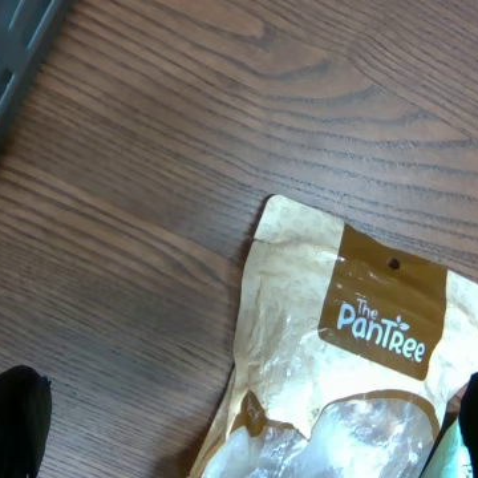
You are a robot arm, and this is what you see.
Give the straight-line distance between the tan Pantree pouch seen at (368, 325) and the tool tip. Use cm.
13.4 cm
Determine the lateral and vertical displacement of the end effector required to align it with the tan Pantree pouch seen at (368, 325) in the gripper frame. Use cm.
6.0 cm right, 6.0 cm down
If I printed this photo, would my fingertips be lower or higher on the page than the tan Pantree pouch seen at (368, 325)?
lower
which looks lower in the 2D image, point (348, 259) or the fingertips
the fingertips
